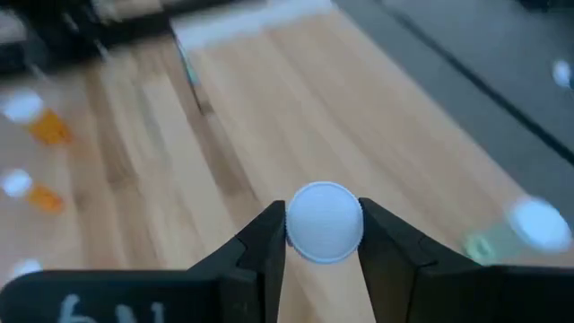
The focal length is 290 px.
Find the distance between the surface at (144, 124) and the camera. 44.7 cm
What distance separates the surface at (43, 91) from the camera? 47.6 cm
Next, the distance between the surface at (335, 249) and the surface at (258, 43). 28.9 cm
I want to know how far the surface at (335, 249) is from the camera. 9.2 cm
i need the depth for the surface at (258, 43) 32.6 cm
the depth at the surface at (474, 112)? 161.0 cm
What's the depth of the surface at (296, 186) in this frame? 23.6 cm
What's the depth to the surface at (358, 95)? 28.9 cm
